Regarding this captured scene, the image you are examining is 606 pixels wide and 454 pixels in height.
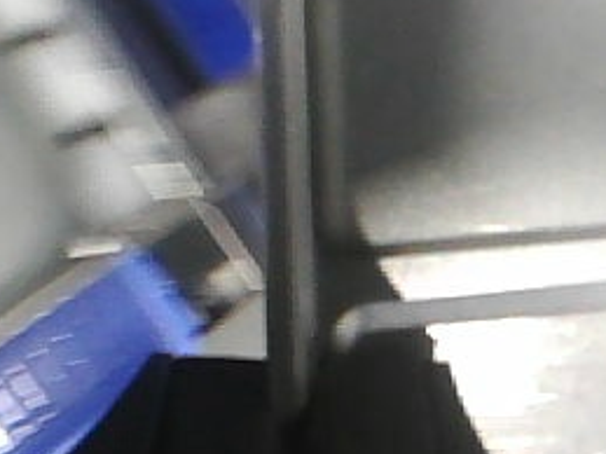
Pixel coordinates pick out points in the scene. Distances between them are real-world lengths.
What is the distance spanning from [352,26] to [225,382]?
43 millimetres

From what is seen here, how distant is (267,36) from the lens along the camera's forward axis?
4.48 inches

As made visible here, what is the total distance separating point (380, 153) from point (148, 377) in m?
0.04

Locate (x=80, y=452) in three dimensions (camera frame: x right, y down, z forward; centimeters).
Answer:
(-1.8, 1.9, 9.5)

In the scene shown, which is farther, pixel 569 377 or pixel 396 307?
pixel 569 377

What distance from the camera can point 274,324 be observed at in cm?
11.8

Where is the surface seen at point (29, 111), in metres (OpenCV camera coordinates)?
(-0.082, -0.035, 0.341)

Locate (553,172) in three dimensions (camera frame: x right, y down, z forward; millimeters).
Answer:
(31, -7, 143)

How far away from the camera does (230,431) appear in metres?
0.10

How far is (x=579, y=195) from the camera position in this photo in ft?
0.48

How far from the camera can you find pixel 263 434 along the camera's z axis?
0.10 m

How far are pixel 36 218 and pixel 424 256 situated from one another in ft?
0.72

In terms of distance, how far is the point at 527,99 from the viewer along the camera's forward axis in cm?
13.9

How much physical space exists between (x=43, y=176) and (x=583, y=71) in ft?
0.75

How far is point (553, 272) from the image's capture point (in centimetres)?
14.7

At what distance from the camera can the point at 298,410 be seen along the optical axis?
108 mm

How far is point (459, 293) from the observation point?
0.14 meters

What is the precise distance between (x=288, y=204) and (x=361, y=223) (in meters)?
0.02

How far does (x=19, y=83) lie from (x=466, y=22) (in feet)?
0.76
